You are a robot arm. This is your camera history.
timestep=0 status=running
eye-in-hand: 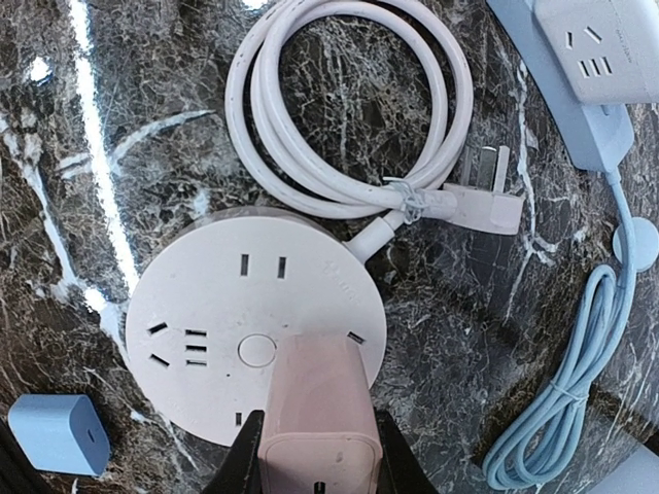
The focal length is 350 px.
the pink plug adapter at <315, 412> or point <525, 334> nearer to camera The pink plug adapter at <315, 412>
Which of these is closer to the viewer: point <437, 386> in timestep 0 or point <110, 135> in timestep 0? Point <110, 135> in timestep 0
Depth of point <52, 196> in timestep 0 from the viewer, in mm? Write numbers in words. One hundred twenty-two millimetres
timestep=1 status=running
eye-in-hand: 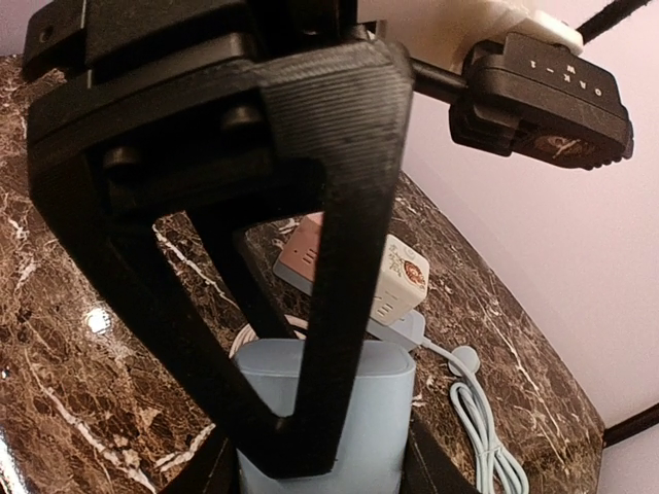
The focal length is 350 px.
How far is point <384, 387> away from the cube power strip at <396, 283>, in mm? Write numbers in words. Two hundred thirty-five millimetres
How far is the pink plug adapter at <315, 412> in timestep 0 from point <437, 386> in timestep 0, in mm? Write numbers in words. One hundred thirty-six millimetres
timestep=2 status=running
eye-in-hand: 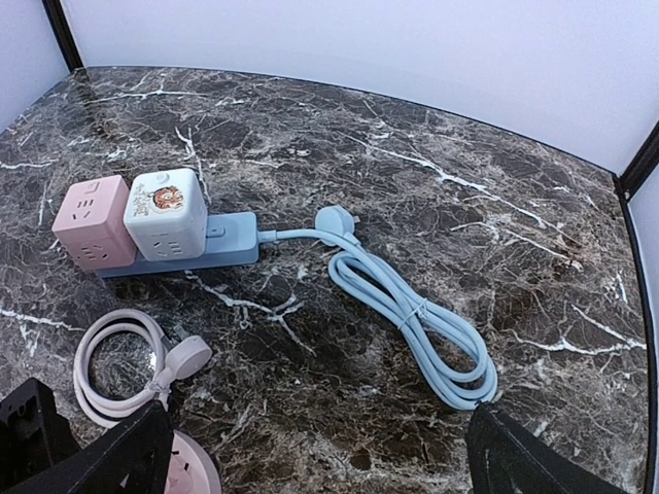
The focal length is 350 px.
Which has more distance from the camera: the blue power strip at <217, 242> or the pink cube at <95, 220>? The blue power strip
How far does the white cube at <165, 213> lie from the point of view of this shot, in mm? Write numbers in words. Two hundred forty-six millimetres
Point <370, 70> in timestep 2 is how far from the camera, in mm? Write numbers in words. Four hundred ninety-seven millimetres
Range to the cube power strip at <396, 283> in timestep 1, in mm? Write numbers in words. Two hundred ninety-seven millimetres
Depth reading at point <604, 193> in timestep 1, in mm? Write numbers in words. Four hundred fifty-three millimetres
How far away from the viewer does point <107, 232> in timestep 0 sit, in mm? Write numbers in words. One hundred thirty-one millimetres
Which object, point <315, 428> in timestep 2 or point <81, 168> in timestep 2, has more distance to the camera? Point <81, 168> in timestep 2
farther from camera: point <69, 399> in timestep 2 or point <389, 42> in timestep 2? Point <389, 42> in timestep 2
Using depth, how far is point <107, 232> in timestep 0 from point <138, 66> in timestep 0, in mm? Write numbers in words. Seventy-one millimetres
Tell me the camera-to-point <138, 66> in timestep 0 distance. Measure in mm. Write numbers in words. One hundred nineteen millimetres
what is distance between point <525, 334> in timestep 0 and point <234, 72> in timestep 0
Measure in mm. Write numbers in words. Two hundred eleven millimetres
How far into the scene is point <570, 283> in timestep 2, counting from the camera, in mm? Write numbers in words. Three hundred eleven millimetres
